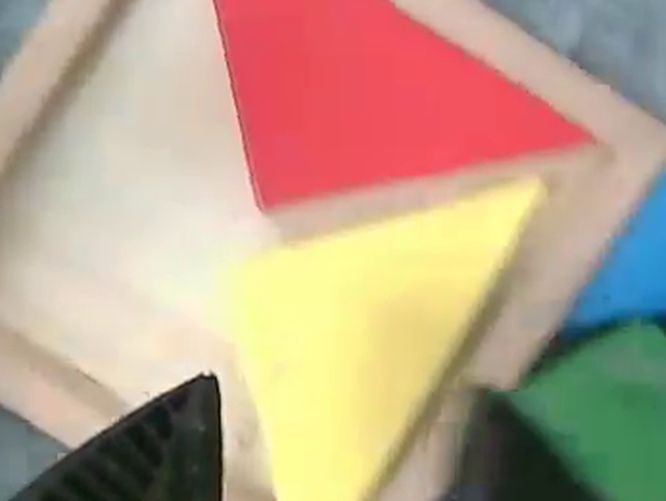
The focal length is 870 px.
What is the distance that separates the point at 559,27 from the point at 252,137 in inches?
2.67

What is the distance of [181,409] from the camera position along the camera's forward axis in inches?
4.31

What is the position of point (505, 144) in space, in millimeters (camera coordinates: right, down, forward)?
(34, -21, 177)

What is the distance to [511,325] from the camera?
0.587ft

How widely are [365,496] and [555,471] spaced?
7.5 cm

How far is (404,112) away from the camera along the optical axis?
0.176 metres

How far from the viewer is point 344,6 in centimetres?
17.6

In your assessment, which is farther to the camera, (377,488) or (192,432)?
(377,488)

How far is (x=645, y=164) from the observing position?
0.179 m

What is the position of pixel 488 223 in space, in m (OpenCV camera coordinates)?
(0.031, -0.005, 0.178)

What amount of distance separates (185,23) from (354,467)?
9.8cm

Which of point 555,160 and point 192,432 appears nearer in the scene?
point 192,432

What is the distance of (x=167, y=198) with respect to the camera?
0.182 m

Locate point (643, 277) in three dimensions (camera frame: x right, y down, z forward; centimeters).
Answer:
(6.2, 0.5, 18.1)

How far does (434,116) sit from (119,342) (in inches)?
3.15

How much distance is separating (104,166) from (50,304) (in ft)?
0.103

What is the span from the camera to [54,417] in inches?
7.02

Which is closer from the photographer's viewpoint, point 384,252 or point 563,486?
point 563,486

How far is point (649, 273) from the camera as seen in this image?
18.1 centimetres

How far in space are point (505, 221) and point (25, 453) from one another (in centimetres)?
11.1

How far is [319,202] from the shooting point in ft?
0.589
